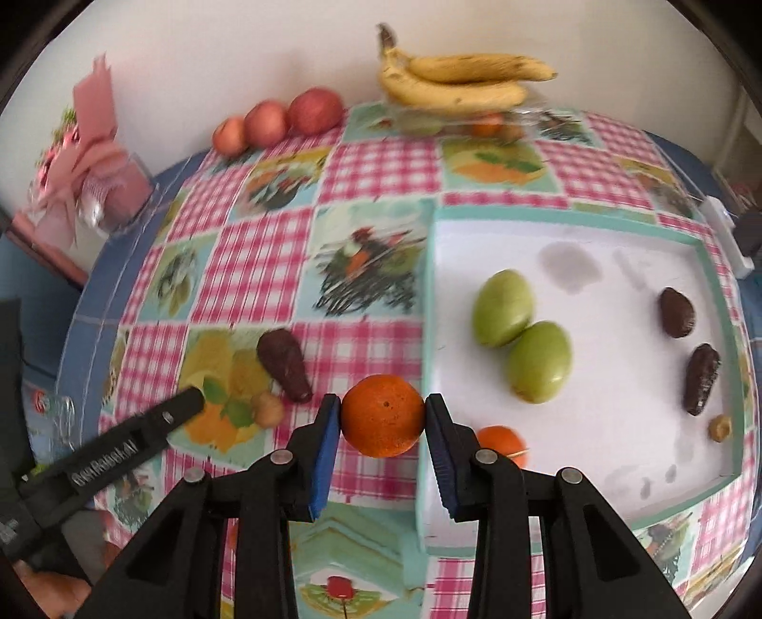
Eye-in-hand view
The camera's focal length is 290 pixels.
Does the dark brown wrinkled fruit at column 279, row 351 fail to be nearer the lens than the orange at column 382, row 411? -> yes
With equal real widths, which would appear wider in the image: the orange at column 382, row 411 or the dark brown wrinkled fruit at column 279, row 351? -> the orange
